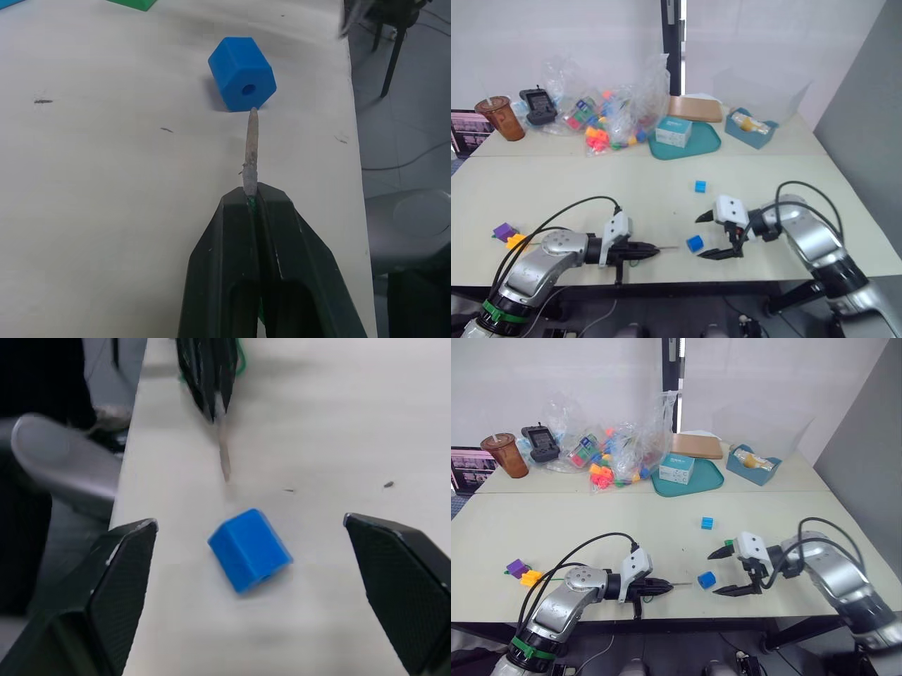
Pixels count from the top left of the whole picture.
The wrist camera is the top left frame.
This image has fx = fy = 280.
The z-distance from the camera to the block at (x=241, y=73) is 14 cm.
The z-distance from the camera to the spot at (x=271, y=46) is 21 cm.
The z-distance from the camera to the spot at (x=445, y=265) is 28 cm.
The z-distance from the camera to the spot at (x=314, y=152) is 15 cm.
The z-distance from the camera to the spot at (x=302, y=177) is 14 cm.
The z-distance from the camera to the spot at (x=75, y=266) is 10 cm.
